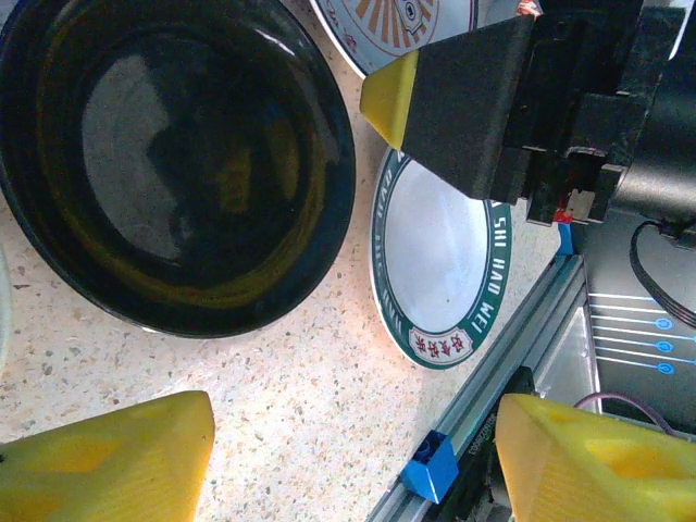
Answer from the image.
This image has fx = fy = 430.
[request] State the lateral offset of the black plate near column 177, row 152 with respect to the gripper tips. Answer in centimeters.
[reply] Left 7.2 cm.
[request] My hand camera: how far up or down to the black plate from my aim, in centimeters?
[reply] Up 3.4 cm.
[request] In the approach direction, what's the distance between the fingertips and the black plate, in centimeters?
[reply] Around 10.4 cm.
